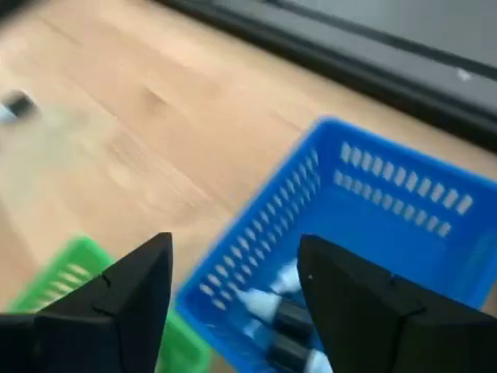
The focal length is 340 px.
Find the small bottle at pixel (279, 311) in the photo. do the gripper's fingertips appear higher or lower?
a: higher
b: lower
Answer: a
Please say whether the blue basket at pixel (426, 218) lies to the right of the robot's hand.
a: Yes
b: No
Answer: a
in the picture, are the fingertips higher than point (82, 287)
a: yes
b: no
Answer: a
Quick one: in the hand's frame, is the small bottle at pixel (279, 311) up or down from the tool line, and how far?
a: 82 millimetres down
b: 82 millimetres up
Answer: a
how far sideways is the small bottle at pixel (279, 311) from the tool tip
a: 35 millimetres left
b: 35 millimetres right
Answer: b
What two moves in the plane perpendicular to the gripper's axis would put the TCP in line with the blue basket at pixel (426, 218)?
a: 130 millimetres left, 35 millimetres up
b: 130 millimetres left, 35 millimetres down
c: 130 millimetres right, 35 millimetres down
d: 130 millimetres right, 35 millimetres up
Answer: c
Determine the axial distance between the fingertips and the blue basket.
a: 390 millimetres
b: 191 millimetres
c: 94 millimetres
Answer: c
